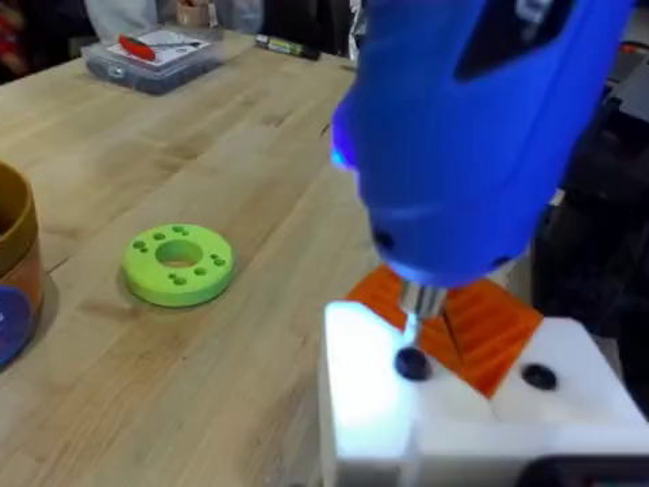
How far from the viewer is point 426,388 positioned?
0.339 ft

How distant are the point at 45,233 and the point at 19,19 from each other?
7.060 ft

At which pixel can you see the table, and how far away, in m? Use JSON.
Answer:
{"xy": [211, 392], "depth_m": 0.320}

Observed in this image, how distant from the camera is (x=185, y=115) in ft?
2.139

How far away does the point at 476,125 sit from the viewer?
0.219 ft

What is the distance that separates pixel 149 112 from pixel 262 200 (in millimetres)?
243

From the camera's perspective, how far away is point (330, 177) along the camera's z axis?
0.578 meters

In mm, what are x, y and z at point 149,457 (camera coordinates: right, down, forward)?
(-101, 124, 279)

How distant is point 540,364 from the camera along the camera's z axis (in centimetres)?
11.2

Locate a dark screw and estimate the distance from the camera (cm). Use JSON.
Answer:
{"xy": [411, 364], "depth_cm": 10.7}

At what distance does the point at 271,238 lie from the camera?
0.465 m

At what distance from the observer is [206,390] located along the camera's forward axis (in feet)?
1.052

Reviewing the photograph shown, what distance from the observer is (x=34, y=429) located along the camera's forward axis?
280 millimetres

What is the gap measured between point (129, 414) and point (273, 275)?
16.6cm

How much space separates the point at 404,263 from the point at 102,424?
26.1cm

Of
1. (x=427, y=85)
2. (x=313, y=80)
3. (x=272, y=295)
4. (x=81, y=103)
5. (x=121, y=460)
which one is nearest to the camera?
(x=427, y=85)

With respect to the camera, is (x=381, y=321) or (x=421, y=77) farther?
(x=381, y=321)

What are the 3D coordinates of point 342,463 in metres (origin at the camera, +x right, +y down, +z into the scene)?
(0.003, 0.040, 0.090)

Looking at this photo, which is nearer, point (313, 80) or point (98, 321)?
point (98, 321)
